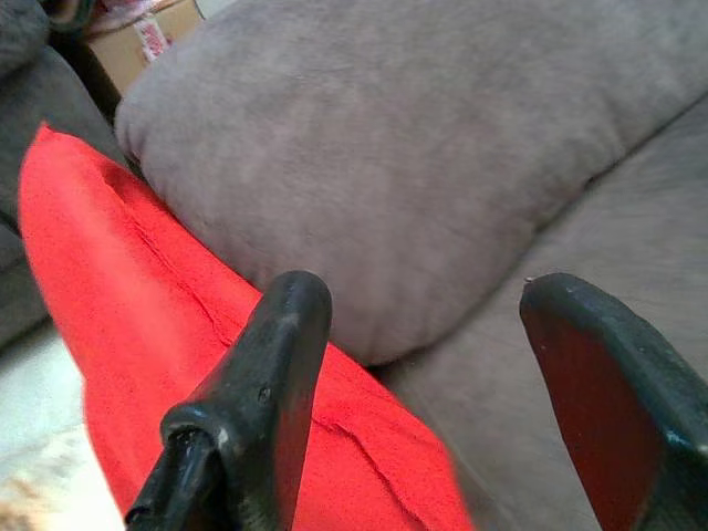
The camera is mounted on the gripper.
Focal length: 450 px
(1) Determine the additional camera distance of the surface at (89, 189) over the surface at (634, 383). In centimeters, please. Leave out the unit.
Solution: 18.9
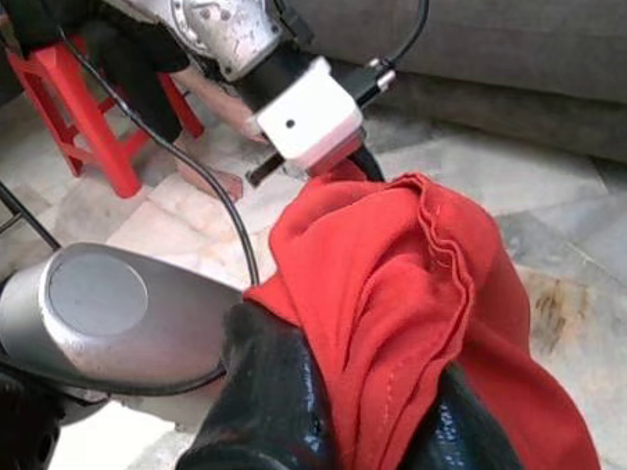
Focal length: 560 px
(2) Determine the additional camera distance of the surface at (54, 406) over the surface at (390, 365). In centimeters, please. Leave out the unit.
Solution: 22.1
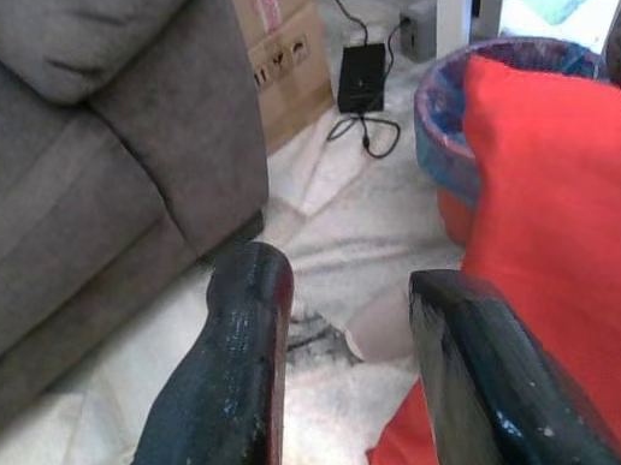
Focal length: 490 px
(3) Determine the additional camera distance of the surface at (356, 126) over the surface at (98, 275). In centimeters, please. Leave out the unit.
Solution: 37.1
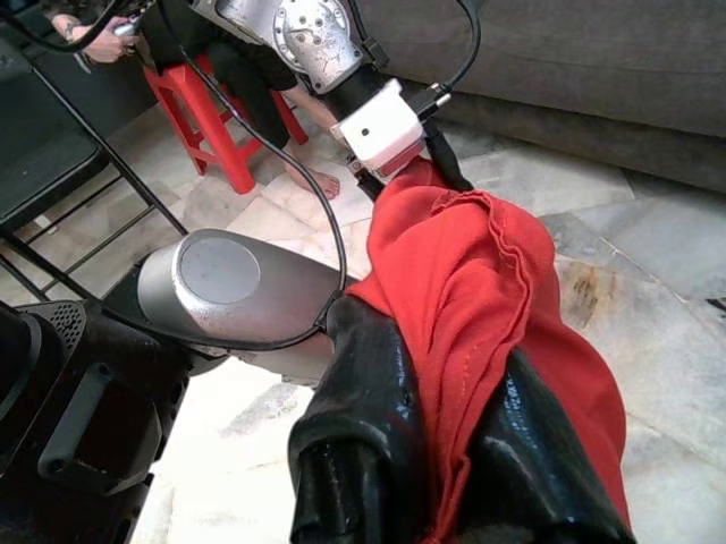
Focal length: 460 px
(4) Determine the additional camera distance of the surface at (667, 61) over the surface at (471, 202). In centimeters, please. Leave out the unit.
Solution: 69.1
